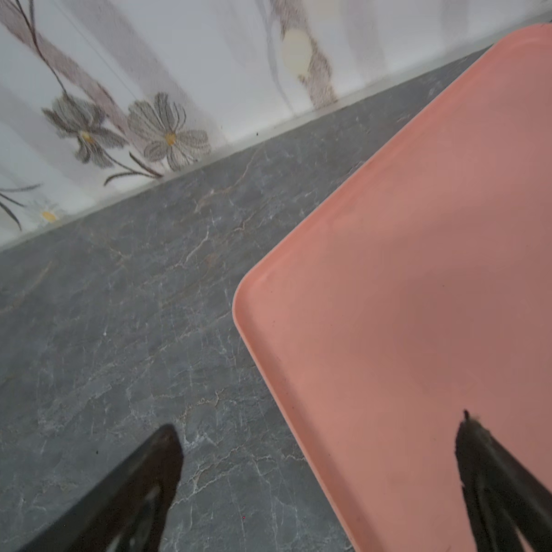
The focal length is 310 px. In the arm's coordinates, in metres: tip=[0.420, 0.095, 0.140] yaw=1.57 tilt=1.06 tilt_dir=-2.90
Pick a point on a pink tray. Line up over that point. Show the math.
Pink tray: at (514, 277)
Spot straight below the gripper: (392, 455)
Error right in the image ~ 0.097 m
Error up in the image ~ 0.098 m
Image right, in the arm's axes = (cos(yaw), sin(yaw)) = (cos(1.57), sin(1.57)) = (0.001, 1.000)
Image up, in the arm's axes = (-sin(yaw), cos(yaw)) = (-1.000, 0.001)
Move = error right * image right + error up * image up = 0.097 * (0.001, 1.000) + 0.098 * (-1.000, 0.001) = (-0.098, 0.097) m
Goal = tip + move = (0.420, 0.095) + (-0.098, 0.097) = (0.322, 0.192) m
Length of the move = sqrt((-0.098)**2 + 0.097**2) = 0.138 m
Lined up to begin with (within 0.02 m)? 0.138 >= 0.02, so no
